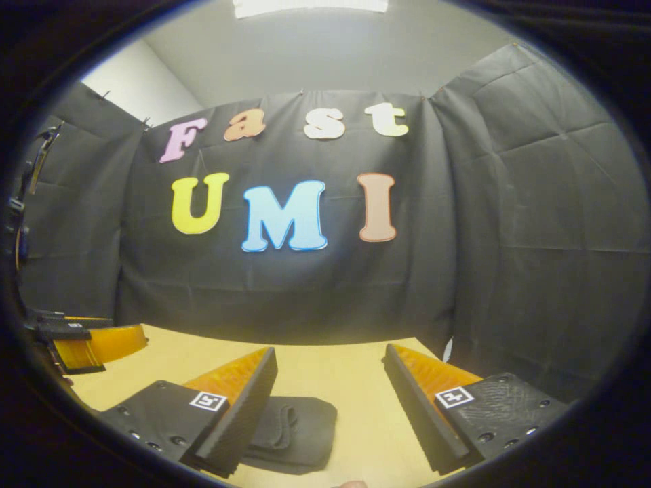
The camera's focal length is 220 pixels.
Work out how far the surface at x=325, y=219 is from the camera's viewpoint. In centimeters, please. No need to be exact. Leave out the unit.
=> 86
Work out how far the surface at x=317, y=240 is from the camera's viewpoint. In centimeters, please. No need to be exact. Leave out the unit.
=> 85
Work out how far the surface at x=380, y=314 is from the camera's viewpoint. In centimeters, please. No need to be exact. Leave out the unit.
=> 84
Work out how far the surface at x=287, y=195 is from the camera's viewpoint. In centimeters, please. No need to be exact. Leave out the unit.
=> 87
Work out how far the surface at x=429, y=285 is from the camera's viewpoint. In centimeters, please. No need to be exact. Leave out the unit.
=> 83
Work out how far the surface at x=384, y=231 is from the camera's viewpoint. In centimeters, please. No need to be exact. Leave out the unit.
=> 86
